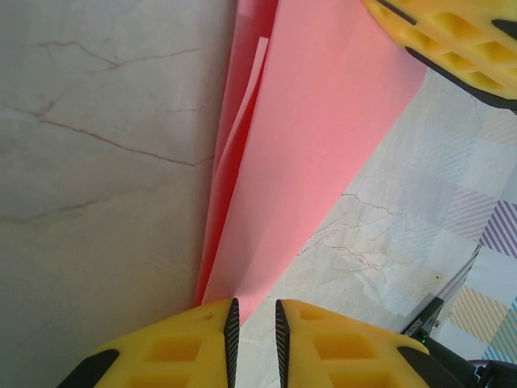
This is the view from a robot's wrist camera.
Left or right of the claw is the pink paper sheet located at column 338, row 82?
Right, I think.

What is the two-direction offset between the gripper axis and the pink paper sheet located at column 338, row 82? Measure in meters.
Shift 0.025 meters right and 0.061 meters up.

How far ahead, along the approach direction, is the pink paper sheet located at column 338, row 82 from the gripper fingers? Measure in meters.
Around 0.033 meters to go.

